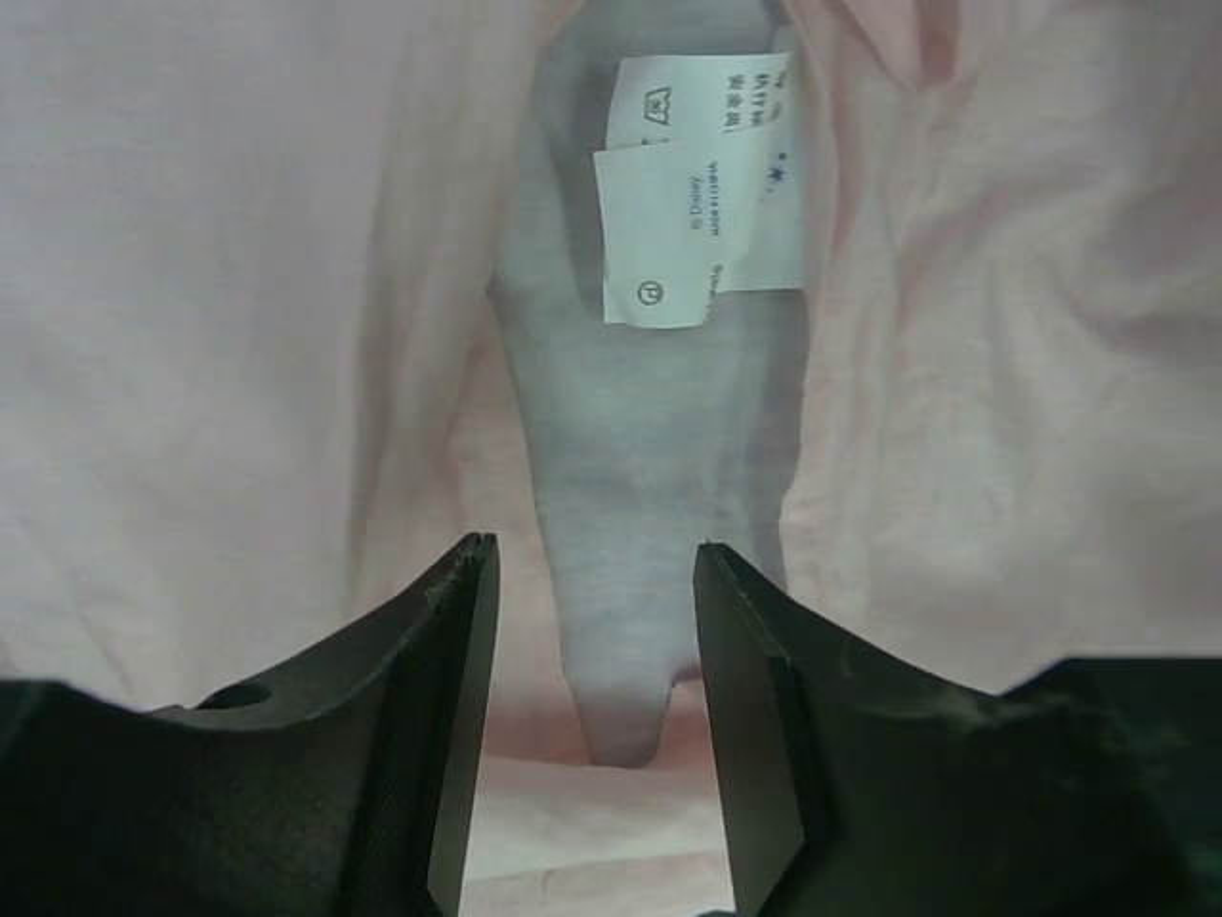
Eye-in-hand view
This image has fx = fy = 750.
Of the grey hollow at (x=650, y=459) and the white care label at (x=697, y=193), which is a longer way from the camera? The grey hollow.
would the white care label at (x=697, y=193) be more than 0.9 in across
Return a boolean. True
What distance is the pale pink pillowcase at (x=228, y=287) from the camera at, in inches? About 6.0 in.
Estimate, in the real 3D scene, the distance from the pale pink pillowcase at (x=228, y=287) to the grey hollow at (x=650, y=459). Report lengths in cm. About 9.8 cm.
